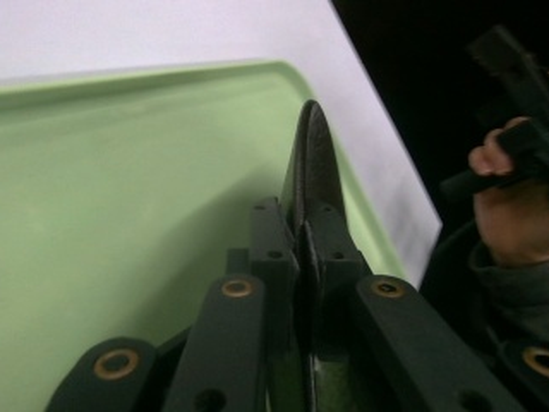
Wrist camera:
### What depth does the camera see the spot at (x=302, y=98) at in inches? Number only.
13.0

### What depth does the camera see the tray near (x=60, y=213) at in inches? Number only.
5.4

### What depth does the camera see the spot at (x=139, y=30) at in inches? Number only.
8.2

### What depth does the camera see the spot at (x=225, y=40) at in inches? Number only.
10.8

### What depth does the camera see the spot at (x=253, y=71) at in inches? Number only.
10.8

